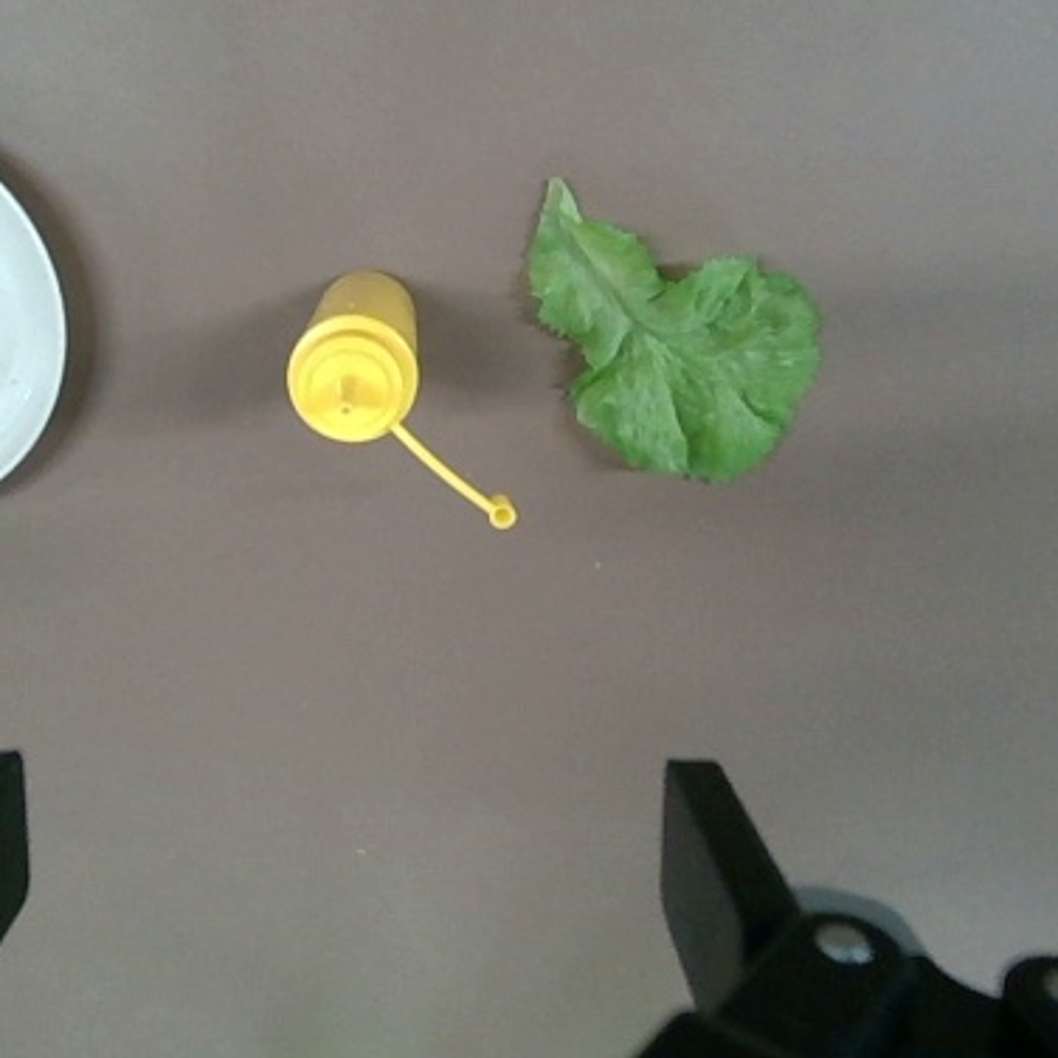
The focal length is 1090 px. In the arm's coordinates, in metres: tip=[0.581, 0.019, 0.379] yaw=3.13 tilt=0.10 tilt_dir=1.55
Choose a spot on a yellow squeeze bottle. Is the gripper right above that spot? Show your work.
Yellow squeeze bottle: at (353, 367)
Going straight down, the gripper lands at: (389, 414)
Gap right in the picture: about -0.012 m
Gap up in the picture: about 0.018 m
Picture right, in the arm's axes = (cos(yaw), sin(yaw)) = (cos(3.13), sin(3.13)) = (-1.000, 0.012)
Picture up, in the arm's axes = (-sin(yaw), cos(yaw)) = (-0.012, -1.000)
Move = gap right * picture right + gap up * picture up = -0.012 * (-1.000, 0.012) + 0.018 * (-0.012, -1.000) = (0.012, -0.018) m
Goal = tip + move = (0.581, 0.019) + (0.012, -0.018) = (0.593, 0.001) m
Length of the move = sqrt(0.012^2 + (-0.018)^2) = 0.022 m
Lined up (within 0.02 m)? 0.022 >= 0.02, so no
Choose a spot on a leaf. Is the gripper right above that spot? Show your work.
Leaf: at (704, 361)
Going straight down, the gripper lands at: (389, 414)
Gap right in the picture: about 0.149 m
Gap up in the picture: about -0.009 m (measured parallel to the ground, though from here the point appears above the landing spot)
Picture right, in the arm's axes = (cos(yaw), sin(yaw)) = (cos(3.13), sin(3.13)) = (-1.000, 0.012)
Picture up, in the arm's axes = (-sin(yaw), cos(yaw)) = (-0.012, -1.000)
Move = gap right * picture right + gap up * picture up = 0.149 * (-1.000, 0.012) + (-0.009) * (-0.012, -1.000) = (-0.149, 0.011) m
Goal = tip + move = (0.581, 0.019) + (-0.149, 0.011) = (0.432, 0.030) m
Length of the move = sqrt((-0.149)^2 + 0.011^2) = 0.149 m
Lined up (within 0.02 m)? 0.149 >= 0.02, so no
